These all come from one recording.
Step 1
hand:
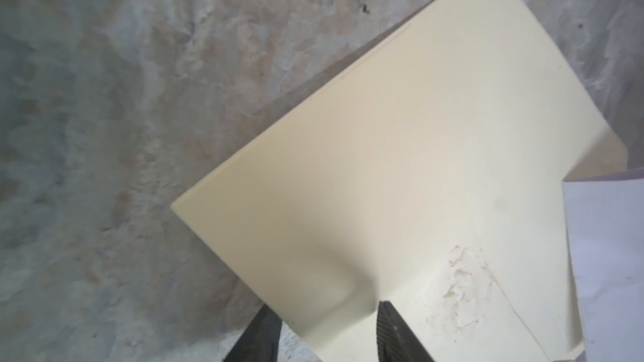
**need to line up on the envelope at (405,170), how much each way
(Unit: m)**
right 0.031m; up 0.047m

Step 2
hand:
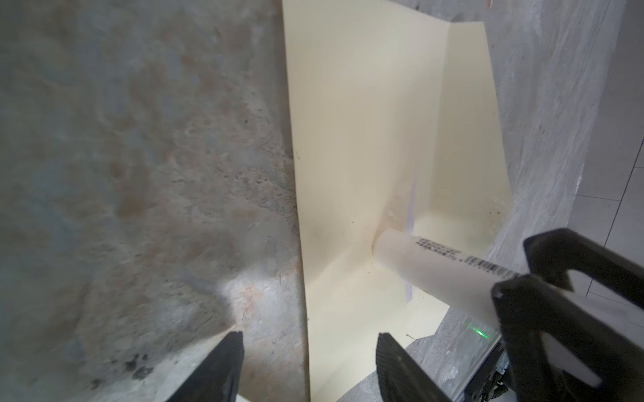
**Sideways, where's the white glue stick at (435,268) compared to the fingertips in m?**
right 0.061m

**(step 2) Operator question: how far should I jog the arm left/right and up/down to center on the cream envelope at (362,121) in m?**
right 0.026m; up 0.076m

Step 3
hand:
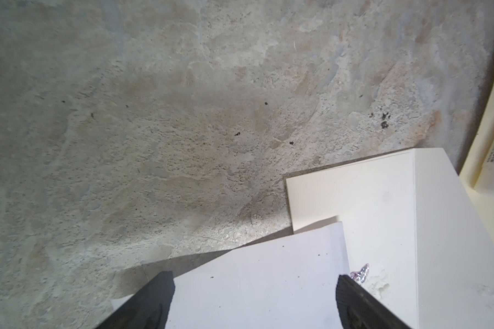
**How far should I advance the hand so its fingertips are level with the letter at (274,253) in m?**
0.038m

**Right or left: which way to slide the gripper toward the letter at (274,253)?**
right

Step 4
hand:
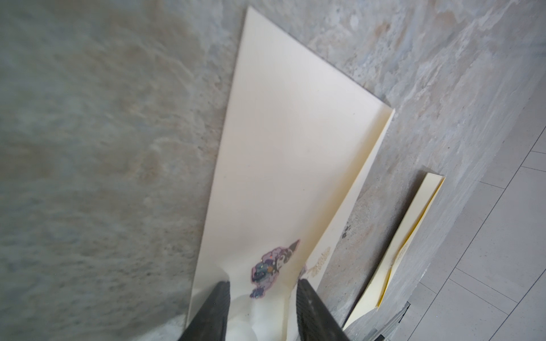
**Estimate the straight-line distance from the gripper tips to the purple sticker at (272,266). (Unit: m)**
0.018m

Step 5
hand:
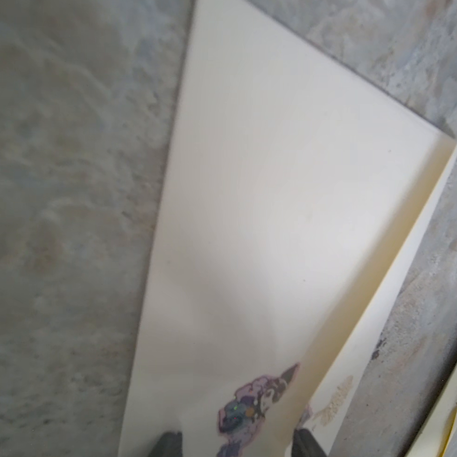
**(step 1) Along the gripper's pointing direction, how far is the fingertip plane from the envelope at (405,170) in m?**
0.023m

